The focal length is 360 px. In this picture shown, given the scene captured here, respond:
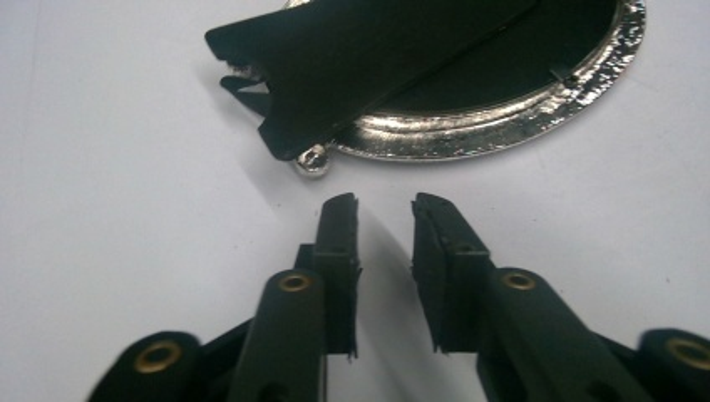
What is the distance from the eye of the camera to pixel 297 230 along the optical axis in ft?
0.39

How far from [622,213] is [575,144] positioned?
2.9 cm

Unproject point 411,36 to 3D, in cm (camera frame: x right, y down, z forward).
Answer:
(2.2, -6.2, 13.6)

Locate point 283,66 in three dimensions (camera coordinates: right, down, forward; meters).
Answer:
(-0.024, -0.048, 0.127)

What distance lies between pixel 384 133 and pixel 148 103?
9.5 centimetres

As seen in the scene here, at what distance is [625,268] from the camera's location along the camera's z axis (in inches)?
4.42

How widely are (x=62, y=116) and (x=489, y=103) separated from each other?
164 mm

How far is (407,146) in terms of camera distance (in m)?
0.13

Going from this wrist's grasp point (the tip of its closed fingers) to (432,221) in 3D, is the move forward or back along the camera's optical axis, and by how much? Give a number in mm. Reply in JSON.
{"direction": "back", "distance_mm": 28}

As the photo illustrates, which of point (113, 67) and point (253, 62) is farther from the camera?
point (113, 67)

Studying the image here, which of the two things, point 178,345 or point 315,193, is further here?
point 315,193

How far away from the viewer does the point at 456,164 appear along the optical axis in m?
0.13

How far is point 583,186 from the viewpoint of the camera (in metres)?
0.12

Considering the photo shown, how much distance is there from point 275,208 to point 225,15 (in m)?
0.10

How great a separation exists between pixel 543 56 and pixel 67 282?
18.3 cm

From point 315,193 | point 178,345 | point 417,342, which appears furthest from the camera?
point 315,193

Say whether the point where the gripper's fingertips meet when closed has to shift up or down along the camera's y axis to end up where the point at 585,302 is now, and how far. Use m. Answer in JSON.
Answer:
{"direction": "down", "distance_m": 0.022}

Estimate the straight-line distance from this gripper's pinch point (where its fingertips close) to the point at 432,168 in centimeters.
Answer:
3.2

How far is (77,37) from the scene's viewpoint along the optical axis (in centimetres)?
16.2

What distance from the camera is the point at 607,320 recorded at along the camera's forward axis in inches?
4.16

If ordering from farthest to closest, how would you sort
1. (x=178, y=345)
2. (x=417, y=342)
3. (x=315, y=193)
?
(x=315, y=193)
(x=417, y=342)
(x=178, y=345)

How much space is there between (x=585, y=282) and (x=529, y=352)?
7.4 cm

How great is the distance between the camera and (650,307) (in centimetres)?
10.7

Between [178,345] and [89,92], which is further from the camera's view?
[89,92]

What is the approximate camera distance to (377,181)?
0.416ft

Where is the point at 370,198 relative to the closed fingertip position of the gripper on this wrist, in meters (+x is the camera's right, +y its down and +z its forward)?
(-0.003, -0.009, 0.012)

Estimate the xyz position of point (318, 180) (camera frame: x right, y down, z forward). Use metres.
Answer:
(-0.012, -0.008, 0.128)
